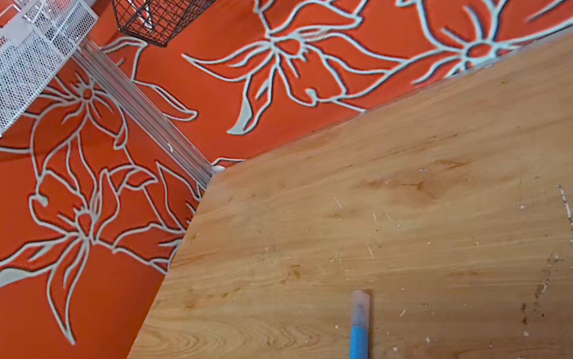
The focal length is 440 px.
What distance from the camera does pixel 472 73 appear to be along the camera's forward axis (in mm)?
588

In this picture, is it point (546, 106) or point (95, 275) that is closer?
point (546, 106)

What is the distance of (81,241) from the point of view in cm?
68.0

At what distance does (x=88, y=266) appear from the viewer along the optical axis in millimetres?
684

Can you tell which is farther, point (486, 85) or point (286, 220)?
point (286, 220)

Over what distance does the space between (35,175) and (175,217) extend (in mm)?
289

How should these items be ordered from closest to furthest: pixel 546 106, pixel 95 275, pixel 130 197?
pixel 546 106 → pixel 95 275 → pixel 130 197

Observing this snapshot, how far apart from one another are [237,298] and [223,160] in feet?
1.179

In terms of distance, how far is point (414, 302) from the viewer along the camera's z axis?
435 mm

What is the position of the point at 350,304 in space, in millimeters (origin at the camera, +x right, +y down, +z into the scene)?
(55, 115, 473)

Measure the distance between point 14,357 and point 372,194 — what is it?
53.0 centimetres

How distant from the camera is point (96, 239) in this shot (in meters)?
0.706

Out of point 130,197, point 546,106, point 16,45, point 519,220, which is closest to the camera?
point 519,220

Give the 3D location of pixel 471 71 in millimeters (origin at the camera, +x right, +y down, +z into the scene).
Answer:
(203, -120, 599)

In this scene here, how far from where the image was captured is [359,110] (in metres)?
0.719

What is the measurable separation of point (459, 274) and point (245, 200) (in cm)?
37.1

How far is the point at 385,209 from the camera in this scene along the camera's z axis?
1.735ft

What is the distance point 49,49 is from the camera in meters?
0.576

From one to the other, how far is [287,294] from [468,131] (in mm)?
249

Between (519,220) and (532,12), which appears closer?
(519,220)

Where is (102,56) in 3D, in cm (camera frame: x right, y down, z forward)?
(-34.2, -21.7, 76.1)

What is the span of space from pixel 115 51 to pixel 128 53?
2.8 cm

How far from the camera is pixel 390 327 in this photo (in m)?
0.432
